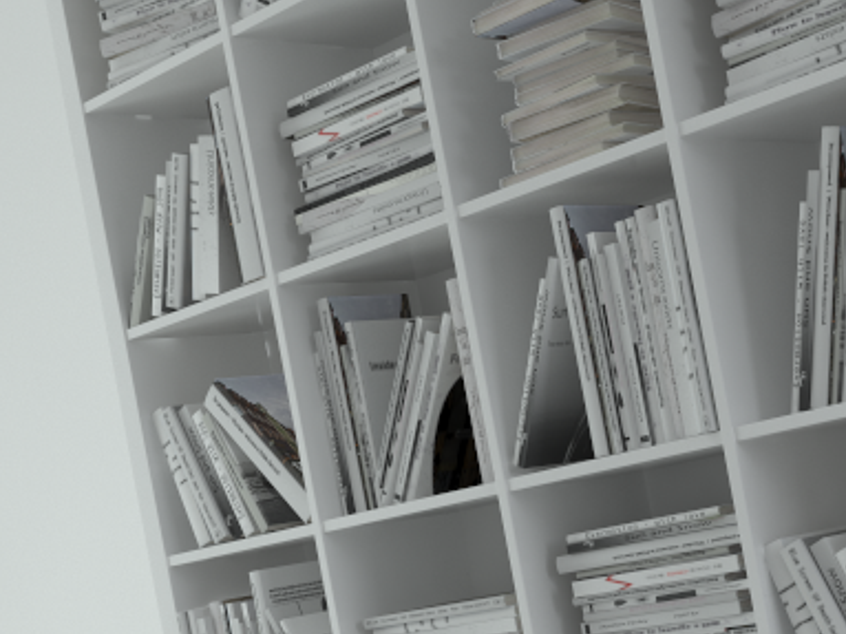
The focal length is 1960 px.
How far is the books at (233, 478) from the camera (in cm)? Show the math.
Endpoints: (197, 407), (258, 533)
Real span ≈ 22.6 cm
Span in the image = √((258 - 197)² + (533 - 407)²) = 140 px
Distance = focal length · real span / span in the image = 1960 · 22.6 / 140 = 316.4 cm
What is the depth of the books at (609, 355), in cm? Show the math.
Endpoints: (597, 231), (614, 453)
Real span ≈ 29.2 cm
Span in the image = √((614 - 597)² + (453 - 231)²) = 223 px
Distance = focal length · real span / span in the image = 1960 · 29.2 / 223 = 256.6 cm
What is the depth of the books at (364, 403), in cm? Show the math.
Endpoints: (362, 296), (362, 510)
Real span ≈ 32.8 cm
Span in the image = 510 - 296 = 214 px
Distance = focal length · real span / span in the image = 1960 · 32.8 / 214 = 300.4 cm
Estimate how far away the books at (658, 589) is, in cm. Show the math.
Endpoints: (575, 600), (741, 570)
Real span ≈ 22.7 cm
Span in the image = √((741 - 575)² + (600 - 570)²) = 169 px
Distance = focal length · real span / span in the image = 1960 · 22.7 / 169 = 263.3 cm
